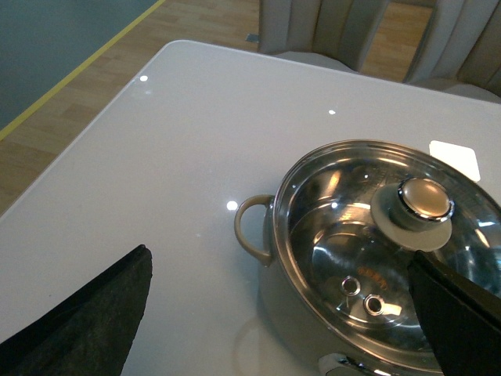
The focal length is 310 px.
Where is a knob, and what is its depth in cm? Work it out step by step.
Pixel: (425, 198)
Edge pixels: (410, 249), (414, 178)
Apparent span = sqrt((414 - 410)^2 + (249 - 178)^2) = 71 px
True span ≈ 6.0 cm
Distance from the camera = focal length * true span / apparent span = 310 * 6.0 / 71 = 26.2 cm
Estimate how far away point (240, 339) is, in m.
0.36
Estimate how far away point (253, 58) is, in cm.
74.9
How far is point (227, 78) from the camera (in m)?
0.69
